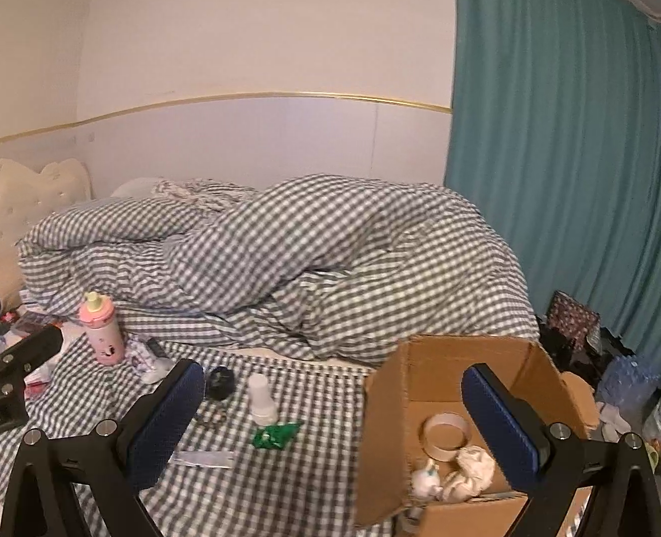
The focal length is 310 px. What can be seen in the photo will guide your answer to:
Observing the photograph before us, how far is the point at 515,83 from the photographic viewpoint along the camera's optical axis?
1.092m

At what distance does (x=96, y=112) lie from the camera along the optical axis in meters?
1.233

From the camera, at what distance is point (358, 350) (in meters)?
0.557

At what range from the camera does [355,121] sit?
1.227 metres

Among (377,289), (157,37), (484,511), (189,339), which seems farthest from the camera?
(157,37)

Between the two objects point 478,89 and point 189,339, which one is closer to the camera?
point 189,339

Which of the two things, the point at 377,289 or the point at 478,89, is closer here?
the point at 377,289

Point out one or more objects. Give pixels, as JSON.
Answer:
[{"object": "cardboard box", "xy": [465, 443]}]

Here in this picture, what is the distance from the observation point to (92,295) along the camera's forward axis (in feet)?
1.626

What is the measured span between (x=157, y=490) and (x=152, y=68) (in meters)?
1.710

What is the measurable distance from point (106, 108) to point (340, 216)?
1.651 metres

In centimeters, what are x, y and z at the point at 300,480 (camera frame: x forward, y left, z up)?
(36.9, 4.5, -30.4)

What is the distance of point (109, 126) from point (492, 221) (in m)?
2.130

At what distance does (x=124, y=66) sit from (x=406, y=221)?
1693 mm

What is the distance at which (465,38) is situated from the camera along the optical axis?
102.1cm

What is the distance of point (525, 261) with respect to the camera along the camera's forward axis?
151.8 cm

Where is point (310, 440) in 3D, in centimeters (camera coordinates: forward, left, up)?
(43.7, 3.3, -27.2)

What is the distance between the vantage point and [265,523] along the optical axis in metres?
0.302
